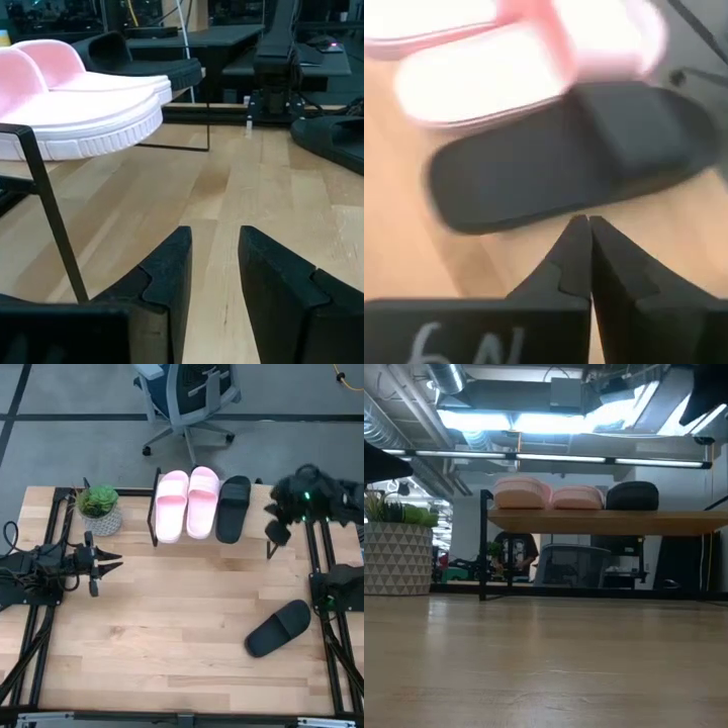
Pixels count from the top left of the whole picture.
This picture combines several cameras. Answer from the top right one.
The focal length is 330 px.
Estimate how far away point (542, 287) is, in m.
0.062
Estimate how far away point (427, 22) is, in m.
0.282
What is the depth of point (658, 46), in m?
0.290
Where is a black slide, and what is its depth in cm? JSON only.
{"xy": [571, 161], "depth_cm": 25.1}
